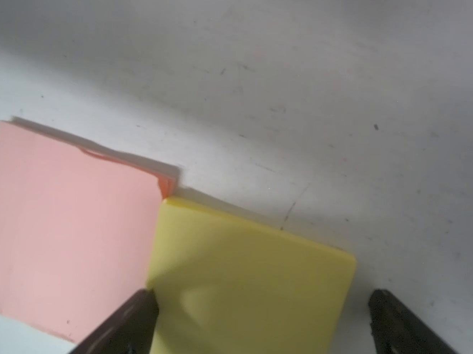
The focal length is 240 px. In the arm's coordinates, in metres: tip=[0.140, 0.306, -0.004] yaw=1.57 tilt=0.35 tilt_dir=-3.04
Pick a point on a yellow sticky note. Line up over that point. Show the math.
Yellow sticky note: pixel (251, 286)
Where the gripper would land: (257, 303)
Offset right in the image ≈ -0.002 m
Offset up in the image ≈ 0.013 m
Image right, in the arm's axes = (cos(yaw), sin(yaw)) = (cos(1.57), sin(1.57)) = (0.001, 1.000)
Image up, in the arm's axes = (-sin(yaw), cos(yaw)) = (-1.000, 0.001)
Move = offset right · image right + offset up · image up = -0.002 · (0.001, 1.000) + 0.013 · (-1.000, 0.001) = (-0.013, -0.002) m
New position = tip + move = (0.140, 0.306) + (-0.013, -0.002) = (0.127, 0.304) m
Length of the move = √((-0.013)² + (-0.002)²) = 0.013 m
Already lined up (within 0.02 m)? 0.013 < 0.02, so yes
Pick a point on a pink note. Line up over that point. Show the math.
Pink note: pixel (60, 259)
Where the gripper would land: (257, 303)
Offset right in the image ≈ -0.073 m
Offset up in the image ≈ 0.019 m
Image right, in the arm's axes = (cos(yaw), sin(yaw)) = (cos(1.57), sin(1.57)) = (0.001, 1.000)
Image up, in the arm's axes = (-sin(yaw), cos(yaw)) = (-1.000, 0.001)
Move = offset right · image right + offset up · image up = -0.073 · (0.001, 1.000) + 0.019 · (-1.000, 0.001) = (-0.019, -0.073) m
New position = tip + move = (0.140, 0.306) + (-0.019, -0.073) = (0.121, 0.233) m
Length of the move = √((-0.019)² + (-0.073)²) = 0.075 m
Already lined up (within 0.02 m)? 0.075 ≥ 0.02, so no
